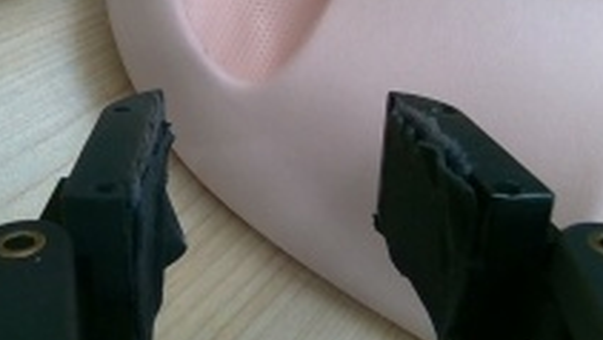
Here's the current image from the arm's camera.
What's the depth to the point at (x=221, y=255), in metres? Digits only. 0.173
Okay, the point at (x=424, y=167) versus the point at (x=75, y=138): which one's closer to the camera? point at (x=424, y=167)
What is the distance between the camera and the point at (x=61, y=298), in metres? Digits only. 0.060
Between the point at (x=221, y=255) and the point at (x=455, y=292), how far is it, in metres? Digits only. 0.100
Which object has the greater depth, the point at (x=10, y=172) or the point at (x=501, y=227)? point at (x=10, y=172)
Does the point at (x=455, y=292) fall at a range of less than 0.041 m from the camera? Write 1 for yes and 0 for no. 0
